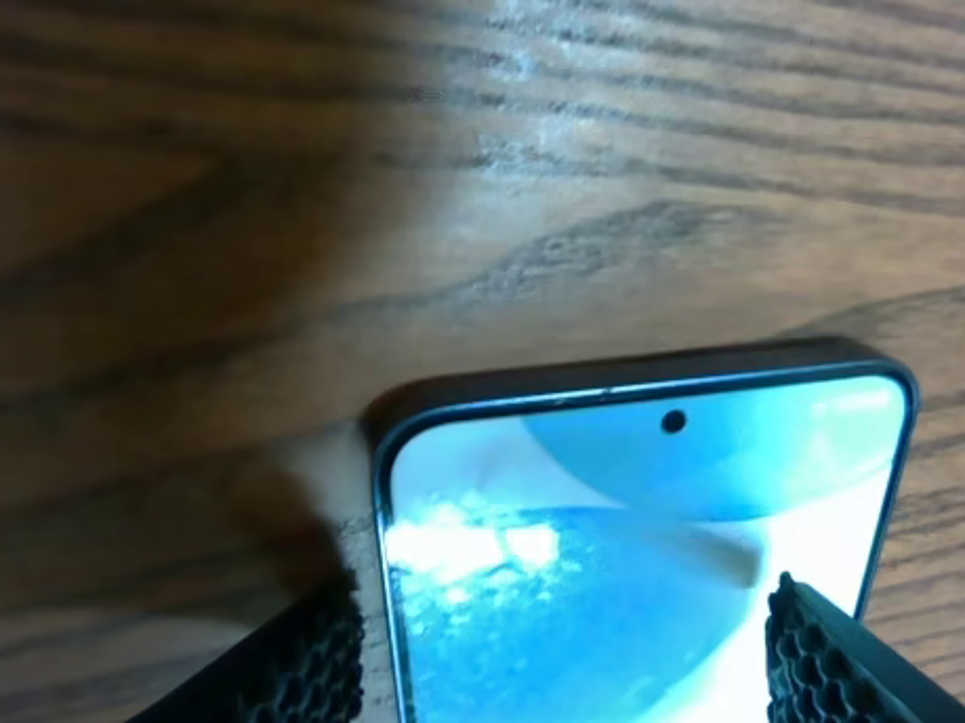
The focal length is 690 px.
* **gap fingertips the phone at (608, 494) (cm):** 2.2
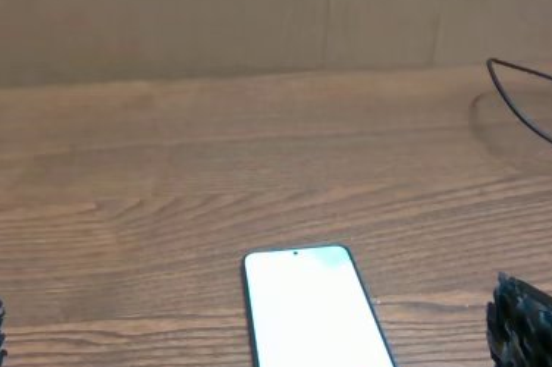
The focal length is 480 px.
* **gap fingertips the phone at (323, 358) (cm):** 19.5
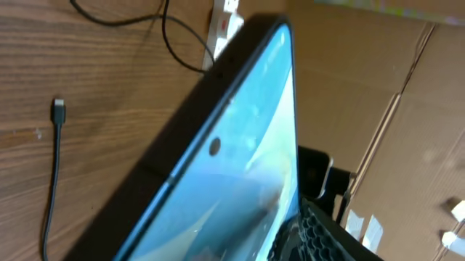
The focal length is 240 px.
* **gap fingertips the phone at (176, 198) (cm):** 5.3
